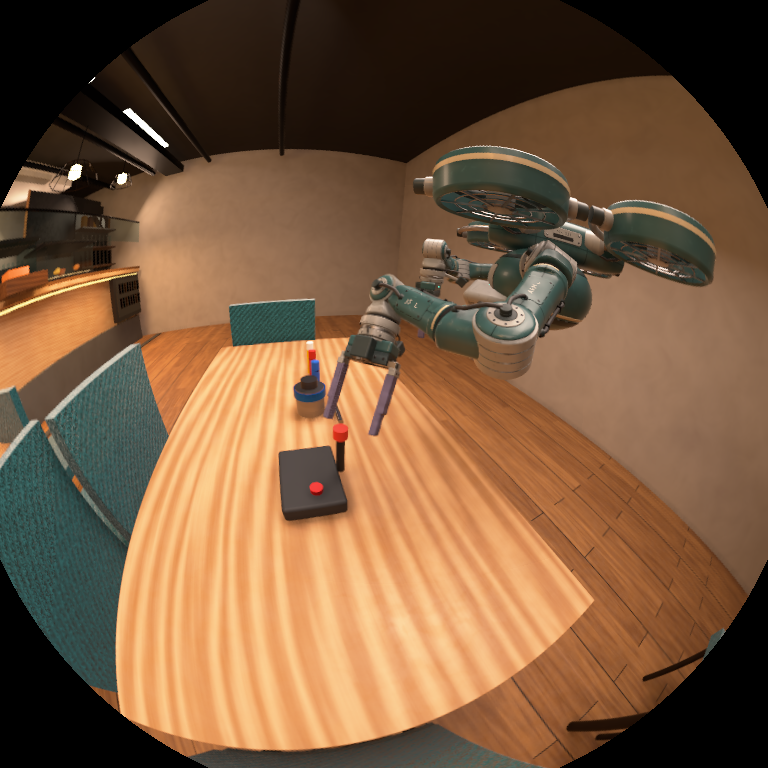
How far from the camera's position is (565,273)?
0.31 metres

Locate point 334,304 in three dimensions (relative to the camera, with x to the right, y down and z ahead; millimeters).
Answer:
(-1147, -1843, 5630)

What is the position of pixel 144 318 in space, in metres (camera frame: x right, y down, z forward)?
(-5.594, -1.530, 3.926)

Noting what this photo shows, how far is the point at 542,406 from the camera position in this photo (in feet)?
8.21

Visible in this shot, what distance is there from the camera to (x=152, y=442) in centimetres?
64.5

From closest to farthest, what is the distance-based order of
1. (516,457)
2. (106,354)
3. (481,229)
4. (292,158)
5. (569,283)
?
1. (569,283)
2. (481,229)
3. (516,457)
4. (106,354)
5. (292,158)

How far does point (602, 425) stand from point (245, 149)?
7.44 metres

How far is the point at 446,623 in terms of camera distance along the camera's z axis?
0.26 metres

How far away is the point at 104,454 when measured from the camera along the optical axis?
0.36 m

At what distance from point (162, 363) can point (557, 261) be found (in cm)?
434.0

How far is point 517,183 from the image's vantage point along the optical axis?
221 mm

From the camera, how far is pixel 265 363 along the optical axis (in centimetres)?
109.7

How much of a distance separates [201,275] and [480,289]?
5.92 metres

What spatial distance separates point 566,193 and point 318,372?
80.0cm

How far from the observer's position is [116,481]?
1.276ft

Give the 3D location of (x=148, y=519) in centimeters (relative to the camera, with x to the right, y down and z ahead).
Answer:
(-50.8, 29.3, 32.3)

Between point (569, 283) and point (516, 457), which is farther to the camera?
point (516, 457)

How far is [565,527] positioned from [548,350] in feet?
6.28

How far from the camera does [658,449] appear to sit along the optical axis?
1196 mm

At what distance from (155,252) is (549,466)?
7.47m

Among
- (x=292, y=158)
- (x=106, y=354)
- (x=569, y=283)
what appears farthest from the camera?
(x=292, y=158)

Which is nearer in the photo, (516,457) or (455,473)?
(455,473)
